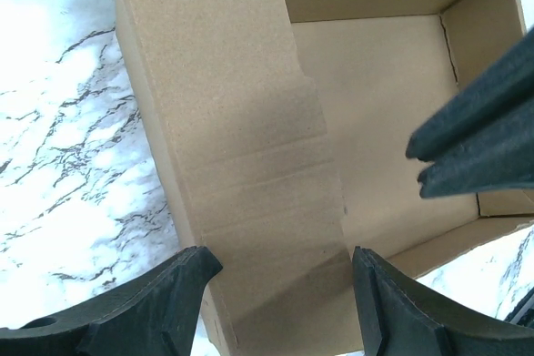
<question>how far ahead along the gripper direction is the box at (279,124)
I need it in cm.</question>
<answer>3.7 cm from the fingertips.</answer>
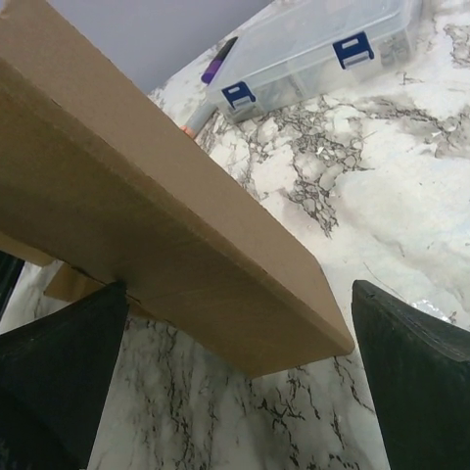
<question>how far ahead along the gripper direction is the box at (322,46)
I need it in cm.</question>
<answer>24.4 cm from the fingertips.</answer>
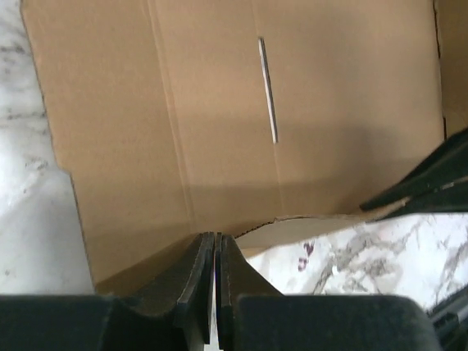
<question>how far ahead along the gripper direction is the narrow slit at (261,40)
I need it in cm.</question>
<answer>10.6 cm from the fingertips.</answer>
